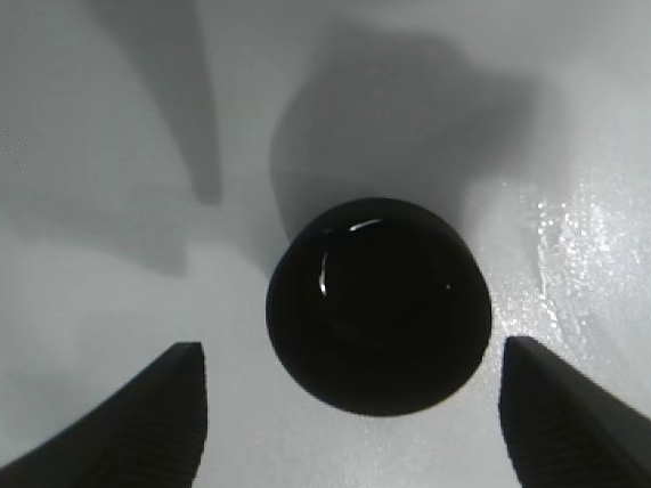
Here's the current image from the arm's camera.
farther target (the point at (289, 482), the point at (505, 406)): The point at (289, 482).
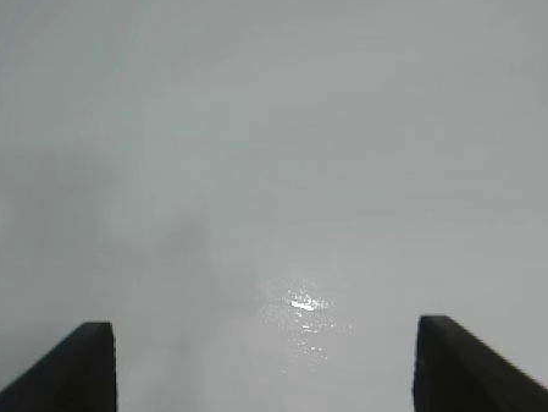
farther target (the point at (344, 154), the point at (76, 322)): The point at (344, 154).
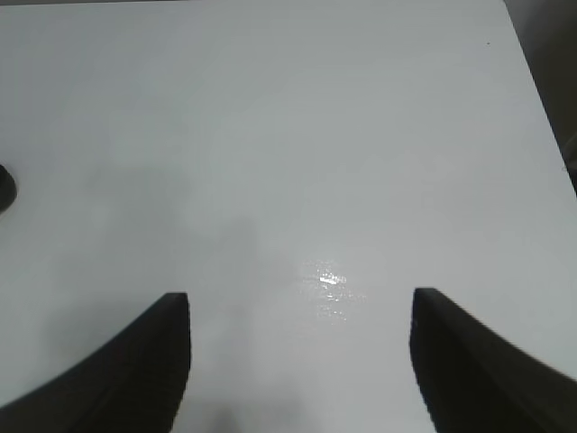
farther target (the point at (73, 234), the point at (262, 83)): The point at (262, 83).
